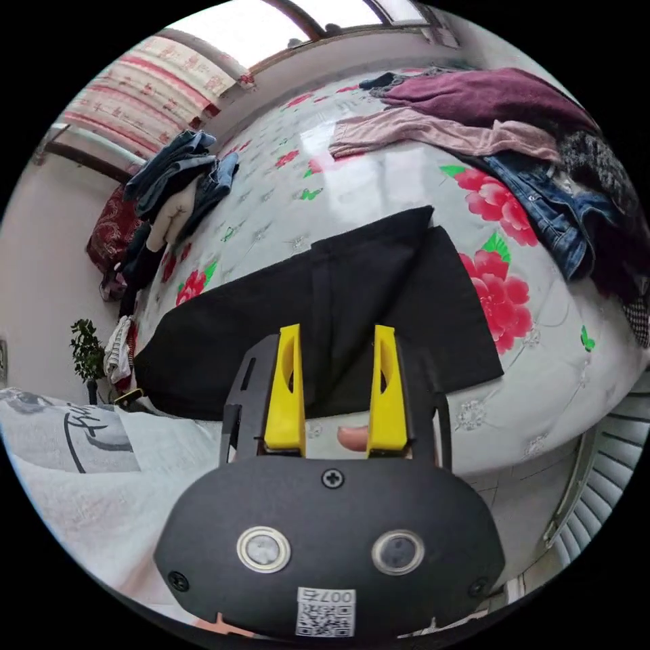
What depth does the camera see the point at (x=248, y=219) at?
39.0 centimetres
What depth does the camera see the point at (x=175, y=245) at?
64.5 centimetres
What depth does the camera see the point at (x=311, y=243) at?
28.6 centimetres
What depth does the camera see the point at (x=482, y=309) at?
17.2 centimetres
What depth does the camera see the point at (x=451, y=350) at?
17.9 centimetres
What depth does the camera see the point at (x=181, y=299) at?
47.0 centimetres
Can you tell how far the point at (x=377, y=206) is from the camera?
25.3 centimetres
